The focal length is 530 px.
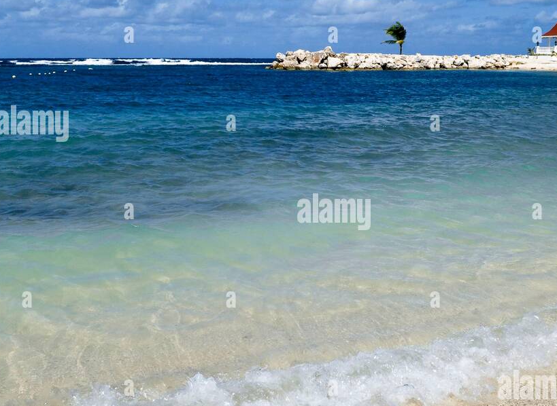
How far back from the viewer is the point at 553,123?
71.4 feet

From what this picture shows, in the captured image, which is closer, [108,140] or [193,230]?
[193,230]

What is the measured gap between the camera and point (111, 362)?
16.0ft

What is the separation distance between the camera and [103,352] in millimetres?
5038

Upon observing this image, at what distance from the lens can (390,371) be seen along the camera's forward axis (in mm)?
4421

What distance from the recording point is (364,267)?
676 centimetres

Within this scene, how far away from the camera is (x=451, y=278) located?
6.31 m

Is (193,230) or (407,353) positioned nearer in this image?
(407,353)

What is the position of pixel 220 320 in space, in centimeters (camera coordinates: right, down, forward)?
(-60, 123, 557)

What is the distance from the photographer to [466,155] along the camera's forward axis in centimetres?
1471

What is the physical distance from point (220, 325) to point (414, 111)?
23.6m

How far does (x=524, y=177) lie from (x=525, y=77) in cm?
6879

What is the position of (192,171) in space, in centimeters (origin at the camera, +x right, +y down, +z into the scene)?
(-202, -74, 1313)

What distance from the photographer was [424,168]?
42.6ft

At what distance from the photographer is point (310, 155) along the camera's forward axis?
15.1 meters

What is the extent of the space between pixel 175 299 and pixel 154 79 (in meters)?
65.9

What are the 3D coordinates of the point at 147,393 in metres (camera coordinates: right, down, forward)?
(-1.06, 1.56, 4.39)

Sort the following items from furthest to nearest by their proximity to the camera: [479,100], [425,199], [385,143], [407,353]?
[479,100], [385,143], [425,199], [407,353]

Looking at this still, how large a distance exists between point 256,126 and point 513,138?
376 inches

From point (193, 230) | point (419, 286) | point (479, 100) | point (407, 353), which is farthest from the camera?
point (479, 100)

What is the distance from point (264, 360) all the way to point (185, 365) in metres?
0.71

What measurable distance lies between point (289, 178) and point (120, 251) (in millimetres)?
5324

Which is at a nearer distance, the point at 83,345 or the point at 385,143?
the point at 83,345
